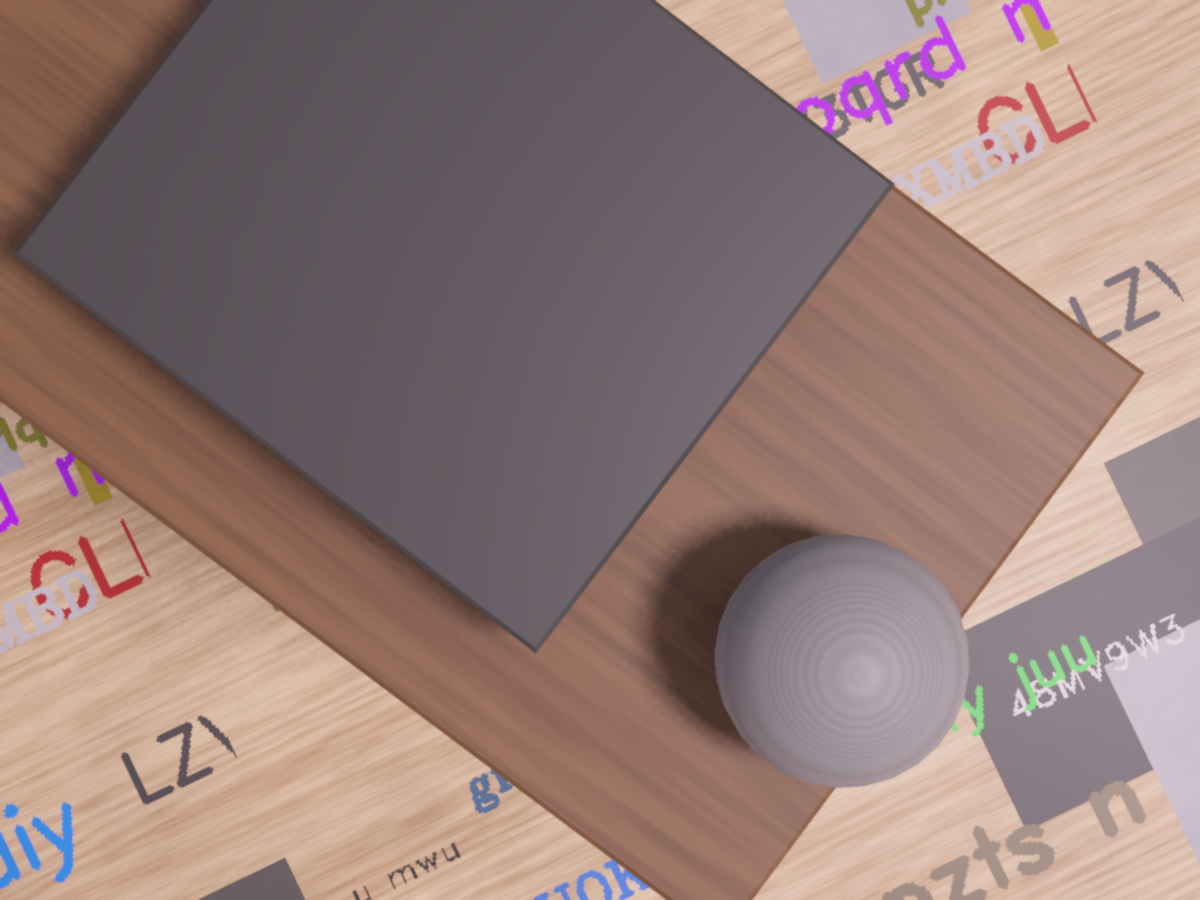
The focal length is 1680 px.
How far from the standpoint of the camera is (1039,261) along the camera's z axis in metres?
0.61

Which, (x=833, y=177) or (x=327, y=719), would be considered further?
(x=327, y=719)

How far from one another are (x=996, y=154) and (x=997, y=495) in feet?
1.14

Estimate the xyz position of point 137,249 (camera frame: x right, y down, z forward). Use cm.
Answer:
(-7.2, -3.1, 26.1)

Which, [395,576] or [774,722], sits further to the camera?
[395,576]

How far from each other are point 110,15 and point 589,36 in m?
0.09

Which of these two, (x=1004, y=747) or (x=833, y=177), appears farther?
(x=1004, y=747)

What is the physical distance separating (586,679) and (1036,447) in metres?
0.09

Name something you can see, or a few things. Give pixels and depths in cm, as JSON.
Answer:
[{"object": "ball", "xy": [842, 661], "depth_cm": 24.7}]

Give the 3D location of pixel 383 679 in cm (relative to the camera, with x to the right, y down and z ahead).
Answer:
(-3.7, 3.9, 28.6)

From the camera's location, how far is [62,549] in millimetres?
604

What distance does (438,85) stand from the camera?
10.31 inches

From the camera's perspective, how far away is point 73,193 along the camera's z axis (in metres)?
0.26

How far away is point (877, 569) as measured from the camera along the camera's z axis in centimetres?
25.5

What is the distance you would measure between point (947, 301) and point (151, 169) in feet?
0.44

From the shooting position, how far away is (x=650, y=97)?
0.859ft

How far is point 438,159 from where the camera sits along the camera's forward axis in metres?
0.26

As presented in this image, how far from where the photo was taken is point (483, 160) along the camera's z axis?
0.26m
